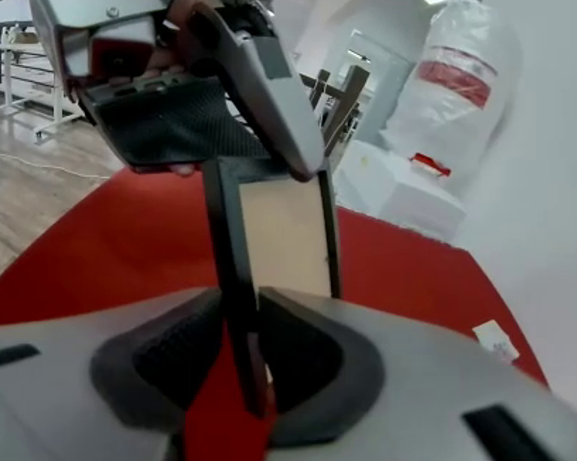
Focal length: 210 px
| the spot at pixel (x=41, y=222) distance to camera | 79 centimeters. |
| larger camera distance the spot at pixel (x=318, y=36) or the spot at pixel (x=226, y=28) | The spot at pixel (x=318, y=36). |
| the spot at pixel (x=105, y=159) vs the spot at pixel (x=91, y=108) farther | The spot at pixel (x=105, y=159). |
